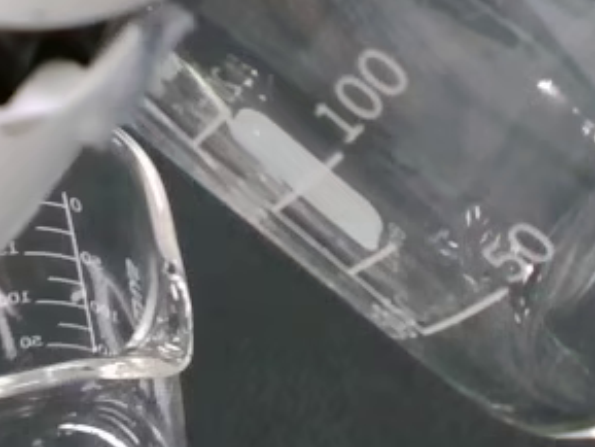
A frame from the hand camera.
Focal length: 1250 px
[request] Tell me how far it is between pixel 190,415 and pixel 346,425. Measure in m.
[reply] 0.04 meters
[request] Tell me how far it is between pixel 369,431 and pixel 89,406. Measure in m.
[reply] 0.07 meters
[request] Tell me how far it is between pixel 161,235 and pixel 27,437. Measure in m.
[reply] 0.09 meters
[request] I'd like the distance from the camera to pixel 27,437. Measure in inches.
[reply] 11 inches
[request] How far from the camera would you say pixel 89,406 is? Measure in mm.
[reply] 289 millimeters
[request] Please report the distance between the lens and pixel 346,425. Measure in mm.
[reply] 298 millimeters
